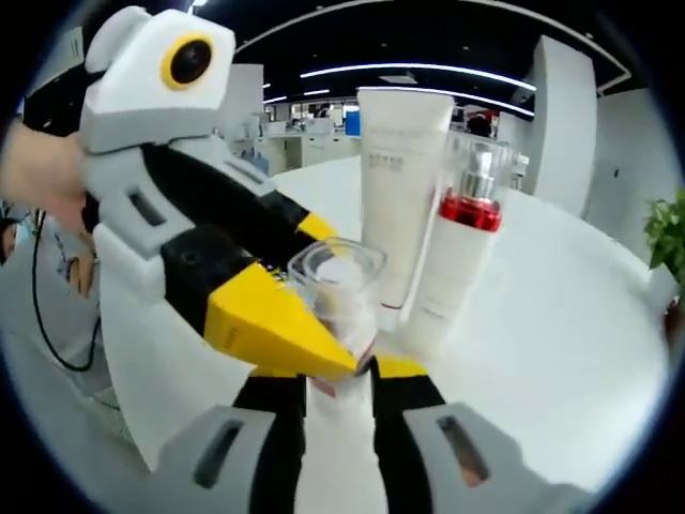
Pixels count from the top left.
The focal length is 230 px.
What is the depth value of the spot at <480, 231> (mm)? 100 millimeters
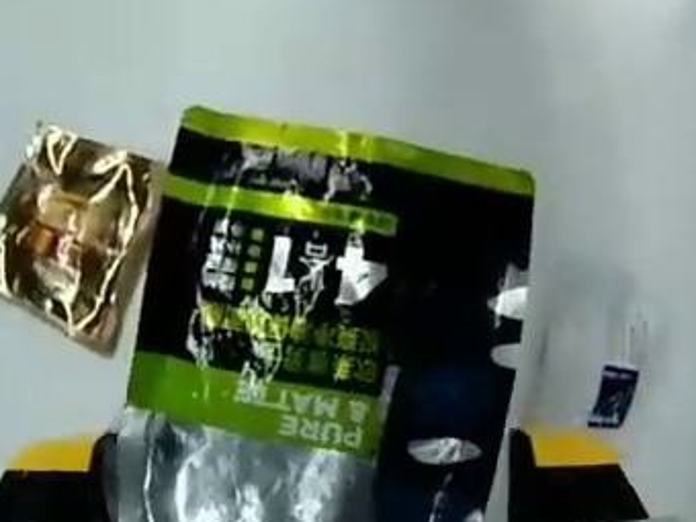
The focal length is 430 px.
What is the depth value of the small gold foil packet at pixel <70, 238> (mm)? 118 millimeters
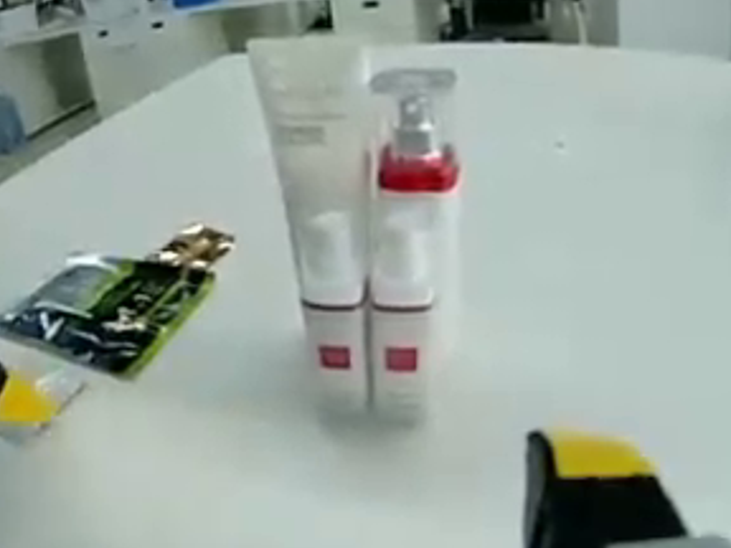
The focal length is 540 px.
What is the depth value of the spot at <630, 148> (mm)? 553 millimeters
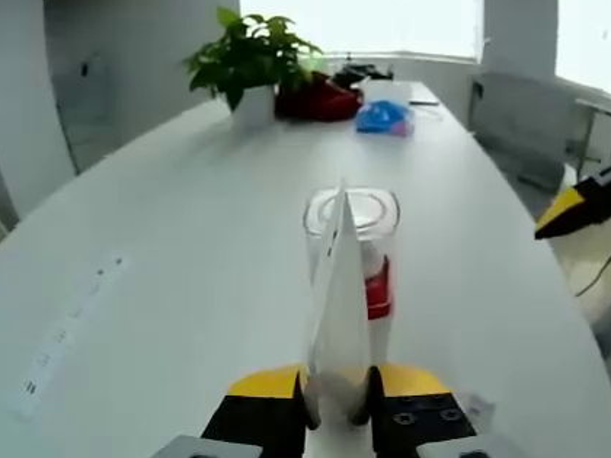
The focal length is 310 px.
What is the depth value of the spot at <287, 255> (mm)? 367 millimeters
